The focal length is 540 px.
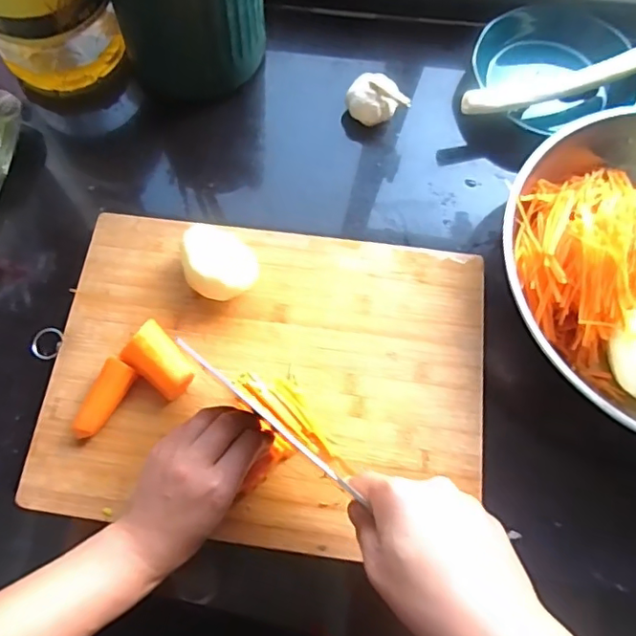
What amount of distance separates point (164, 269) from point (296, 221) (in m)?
0.14

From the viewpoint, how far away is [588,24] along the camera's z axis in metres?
0.59

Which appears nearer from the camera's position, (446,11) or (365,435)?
(365,435)

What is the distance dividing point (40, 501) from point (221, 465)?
0.17 meters

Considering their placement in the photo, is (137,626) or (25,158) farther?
(25,158)

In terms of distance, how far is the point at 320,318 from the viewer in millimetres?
498

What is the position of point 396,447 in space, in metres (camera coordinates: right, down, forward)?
(0.063, 0.106, 0.474)

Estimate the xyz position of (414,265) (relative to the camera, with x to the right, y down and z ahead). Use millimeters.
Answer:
(88, -51, 520)

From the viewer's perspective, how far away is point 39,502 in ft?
1.42

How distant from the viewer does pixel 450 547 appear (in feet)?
1.03

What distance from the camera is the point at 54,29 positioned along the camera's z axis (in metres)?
0.49

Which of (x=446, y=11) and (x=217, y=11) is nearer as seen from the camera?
(x=217, y=11)

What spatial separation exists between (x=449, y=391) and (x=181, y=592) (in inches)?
31.37

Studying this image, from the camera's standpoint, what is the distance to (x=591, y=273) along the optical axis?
1.579 ft

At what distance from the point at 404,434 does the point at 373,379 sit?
52 mm

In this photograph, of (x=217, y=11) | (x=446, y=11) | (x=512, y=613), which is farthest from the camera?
(x=446, y=11)

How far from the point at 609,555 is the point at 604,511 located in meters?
0.03

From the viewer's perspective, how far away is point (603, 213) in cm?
50.2

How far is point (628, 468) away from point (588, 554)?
0.263ft

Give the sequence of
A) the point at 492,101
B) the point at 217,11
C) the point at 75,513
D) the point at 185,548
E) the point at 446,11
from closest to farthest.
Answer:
1. the point at 185,548
2. the point at 75,513
3. the point at 217,11
4. the point at 492,101
5. the point at 446,11

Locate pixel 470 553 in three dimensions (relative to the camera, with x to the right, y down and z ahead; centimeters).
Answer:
(8.0, 12.5, 31.5)

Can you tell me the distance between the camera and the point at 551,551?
1.586 ft

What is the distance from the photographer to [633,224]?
19.85 inches
